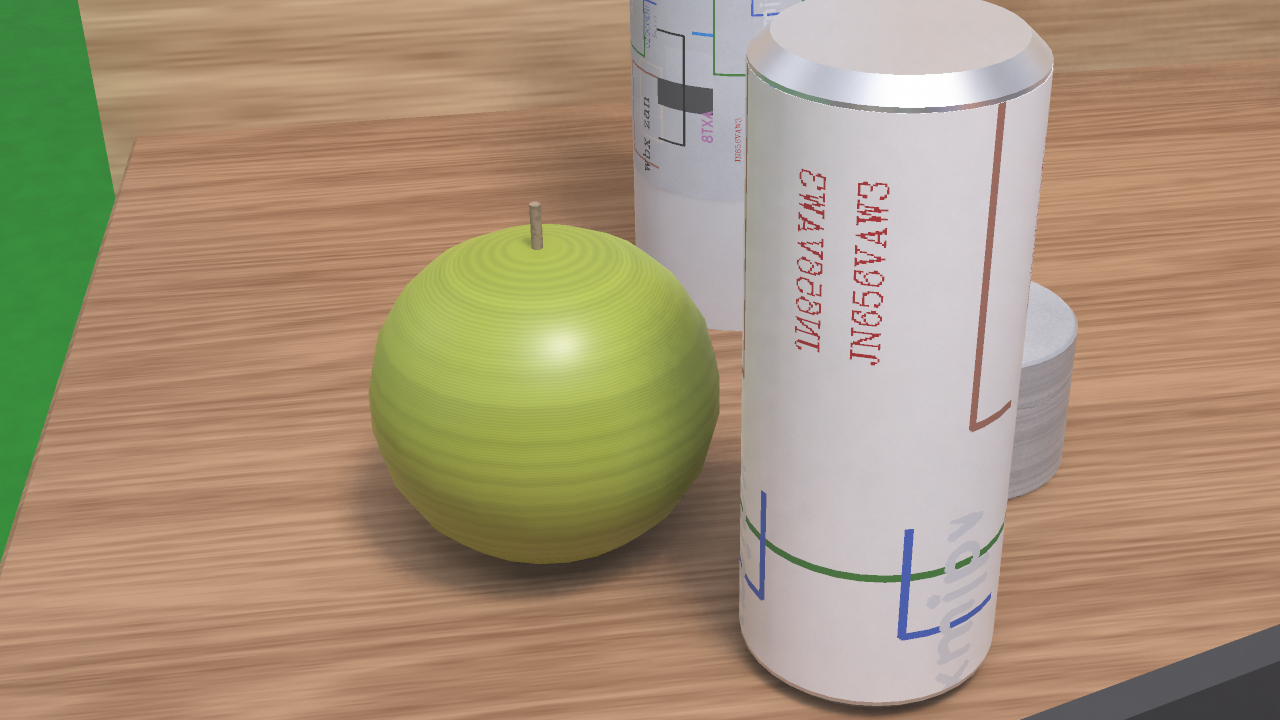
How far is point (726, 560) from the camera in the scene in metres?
0.386

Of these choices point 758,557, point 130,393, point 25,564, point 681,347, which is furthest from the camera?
point 130,393

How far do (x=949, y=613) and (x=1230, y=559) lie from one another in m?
0.090

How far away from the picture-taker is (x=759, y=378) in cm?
31.6

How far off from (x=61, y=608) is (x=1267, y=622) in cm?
26.2

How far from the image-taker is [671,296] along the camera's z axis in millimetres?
365

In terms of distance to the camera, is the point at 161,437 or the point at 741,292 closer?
the point at 161,437

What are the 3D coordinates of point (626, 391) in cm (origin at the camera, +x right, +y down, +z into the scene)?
(-0.3, 0.6, 34.7)

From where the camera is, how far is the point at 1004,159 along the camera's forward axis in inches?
11.16

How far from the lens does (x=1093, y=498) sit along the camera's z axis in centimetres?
40.4

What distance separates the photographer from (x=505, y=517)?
0.353 metres

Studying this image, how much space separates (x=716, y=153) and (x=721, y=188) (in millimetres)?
10

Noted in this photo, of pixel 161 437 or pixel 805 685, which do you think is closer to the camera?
pixel 805 685

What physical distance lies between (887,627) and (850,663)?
0.45 inches

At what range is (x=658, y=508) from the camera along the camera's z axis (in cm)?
36.5

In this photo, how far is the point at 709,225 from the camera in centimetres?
46.4

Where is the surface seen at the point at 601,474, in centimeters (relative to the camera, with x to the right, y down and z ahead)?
(-0.8, 2.4, 34.9)
